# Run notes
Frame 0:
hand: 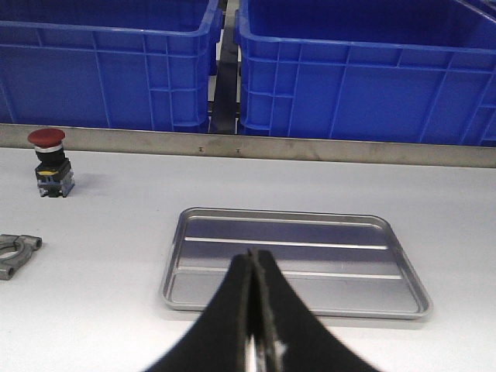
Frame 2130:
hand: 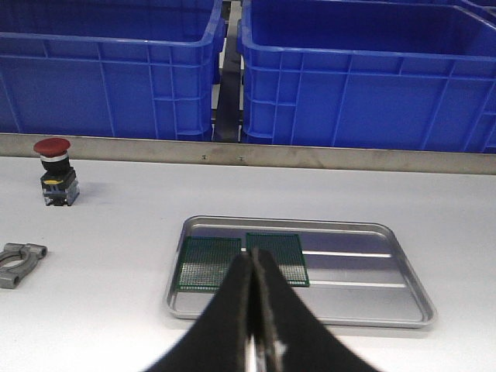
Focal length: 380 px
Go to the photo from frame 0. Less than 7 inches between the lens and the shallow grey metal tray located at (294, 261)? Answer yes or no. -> No
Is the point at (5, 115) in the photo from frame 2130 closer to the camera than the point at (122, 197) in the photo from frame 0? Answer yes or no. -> No
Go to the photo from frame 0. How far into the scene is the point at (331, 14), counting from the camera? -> 28.5 inches
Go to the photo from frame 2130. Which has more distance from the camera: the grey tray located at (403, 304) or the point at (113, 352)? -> The grey tray located at (403, 304)
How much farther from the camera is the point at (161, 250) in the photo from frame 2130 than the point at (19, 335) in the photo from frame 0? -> 4.0 inches
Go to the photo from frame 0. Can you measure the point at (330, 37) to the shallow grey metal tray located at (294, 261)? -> 20.8 inches
